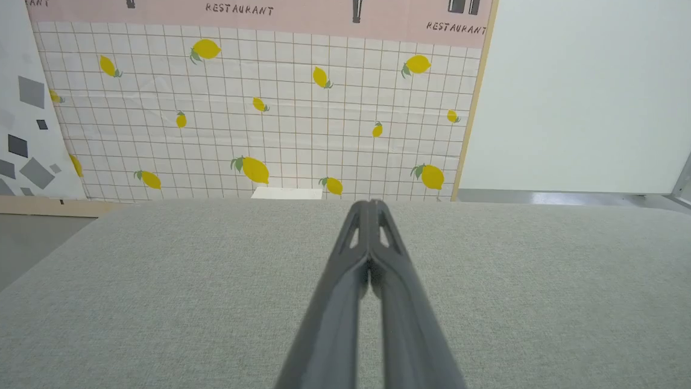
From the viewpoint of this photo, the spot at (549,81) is 104.9 centimeters away.
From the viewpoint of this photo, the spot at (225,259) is 33.1 centimeters away.
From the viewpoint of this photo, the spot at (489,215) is 44.9 centimeters away.
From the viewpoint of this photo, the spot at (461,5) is 78.1 centimeters away.
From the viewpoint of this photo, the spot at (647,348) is 23.3 centimeters away.
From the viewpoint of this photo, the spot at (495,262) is 33.1 centimeters away.
